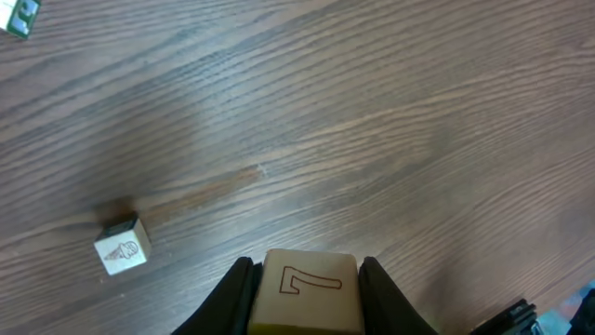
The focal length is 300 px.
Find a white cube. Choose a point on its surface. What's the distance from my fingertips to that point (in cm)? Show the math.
Where the fingertips would meet: at (295, 275), depth ≈ 9.5 cm
White cube: at (123, 246), depth ≈ 23.7 cm
Ahead = object depth − fingertip depth = 23.7 − 9.5 = 14.2 cm
Right of the fingertips ≈ -13.8 cm
Down from the fingertips ≈ 2.8 cm
Straight-line distance = √(ahead² + right² + down²) = √(14.2² + (-13.8)² + 2.8²) = 20.0 cm
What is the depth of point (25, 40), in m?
0.217
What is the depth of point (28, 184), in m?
0.232
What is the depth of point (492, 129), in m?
0.398
